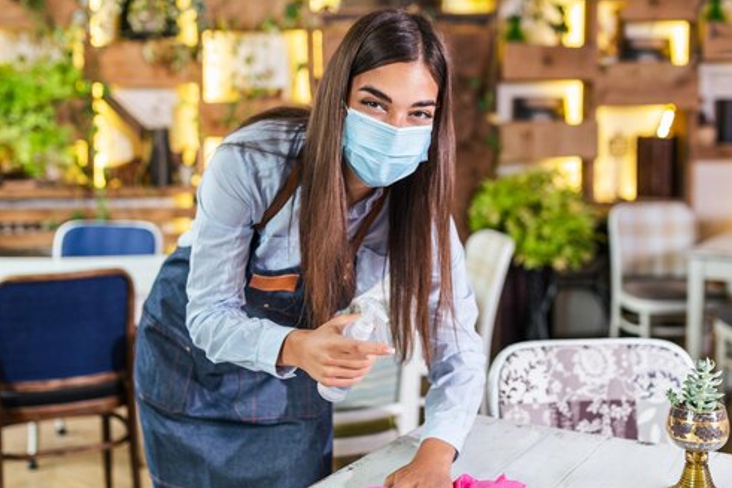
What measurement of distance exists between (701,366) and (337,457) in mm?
1304

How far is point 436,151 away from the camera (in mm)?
1576

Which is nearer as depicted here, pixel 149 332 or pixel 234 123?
pixel 149 332

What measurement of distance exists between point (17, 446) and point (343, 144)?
283 centimetres

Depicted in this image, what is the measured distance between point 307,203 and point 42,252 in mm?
3806

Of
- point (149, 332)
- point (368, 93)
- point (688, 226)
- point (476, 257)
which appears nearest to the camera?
point (368, 93)

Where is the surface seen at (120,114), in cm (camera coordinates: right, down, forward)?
(-131, -69, 511)

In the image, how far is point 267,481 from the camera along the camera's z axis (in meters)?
1.73

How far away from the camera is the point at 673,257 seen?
4.92 m

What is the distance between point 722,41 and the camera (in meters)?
5.26

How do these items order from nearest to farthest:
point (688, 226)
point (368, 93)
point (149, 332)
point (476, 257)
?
point (368, 93)
point (149, 332)
point (476, 257)
point (688, 226)

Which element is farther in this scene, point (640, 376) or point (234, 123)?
point (234, 123)

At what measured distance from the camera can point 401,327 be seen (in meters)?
1.59

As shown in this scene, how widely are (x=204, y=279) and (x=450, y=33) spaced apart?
3.70 metres

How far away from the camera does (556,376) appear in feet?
6.25

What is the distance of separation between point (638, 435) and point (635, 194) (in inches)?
148

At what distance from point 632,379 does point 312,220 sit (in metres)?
0.80

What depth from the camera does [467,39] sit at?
5061 millimetres

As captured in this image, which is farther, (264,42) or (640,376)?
(264,42)

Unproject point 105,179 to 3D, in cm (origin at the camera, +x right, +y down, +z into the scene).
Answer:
(-139, -34, 511)

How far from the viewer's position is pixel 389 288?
1.62 m

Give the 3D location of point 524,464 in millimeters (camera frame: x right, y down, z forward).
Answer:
(257, 358, 1543)

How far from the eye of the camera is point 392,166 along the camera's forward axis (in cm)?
151
